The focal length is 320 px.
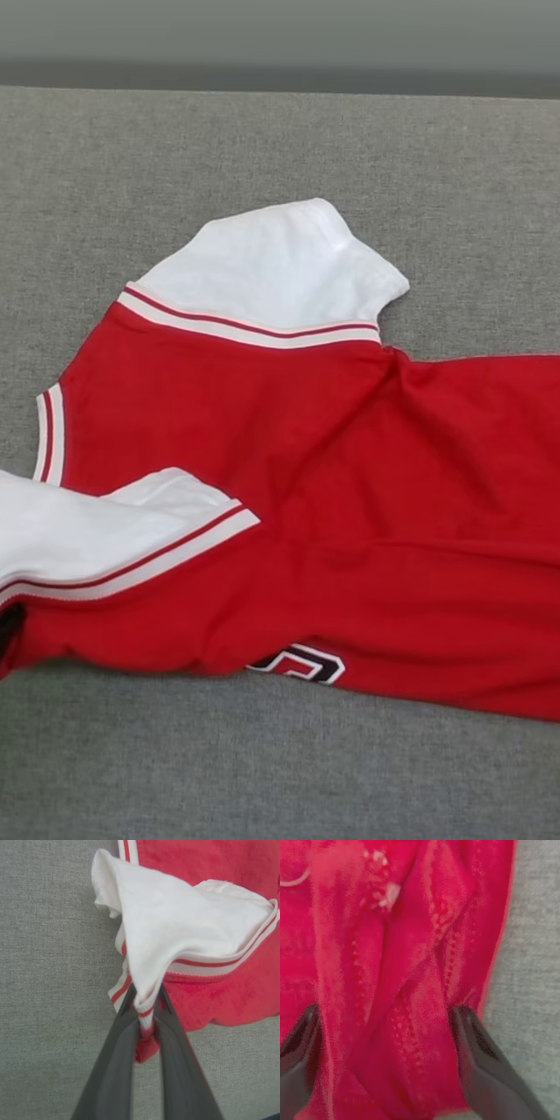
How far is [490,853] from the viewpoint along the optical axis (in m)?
0.083

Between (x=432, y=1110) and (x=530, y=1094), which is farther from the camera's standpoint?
(x=432, y=1110)

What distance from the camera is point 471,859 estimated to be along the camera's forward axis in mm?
84

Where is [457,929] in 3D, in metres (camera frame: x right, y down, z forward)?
(0.009, -0.013, 0.087)

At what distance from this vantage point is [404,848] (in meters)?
0.079

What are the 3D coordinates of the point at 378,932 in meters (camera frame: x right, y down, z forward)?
(-0.011, -0.012, 0.083)

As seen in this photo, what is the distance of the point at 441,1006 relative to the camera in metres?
0.089

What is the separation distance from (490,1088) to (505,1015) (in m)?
0.023

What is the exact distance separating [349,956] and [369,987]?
1.0cm

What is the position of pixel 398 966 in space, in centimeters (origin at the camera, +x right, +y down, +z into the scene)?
(-0.6, -0.4, 8.4)

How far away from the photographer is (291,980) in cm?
9.9

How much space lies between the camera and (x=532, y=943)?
87 millimetres

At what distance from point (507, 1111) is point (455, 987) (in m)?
0.034

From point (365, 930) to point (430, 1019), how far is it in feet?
0.099

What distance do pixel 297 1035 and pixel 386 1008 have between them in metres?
0.026

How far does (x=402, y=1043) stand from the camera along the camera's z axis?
0.093 m

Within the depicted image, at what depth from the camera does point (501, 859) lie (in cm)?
8.3

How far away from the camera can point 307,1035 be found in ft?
0.283
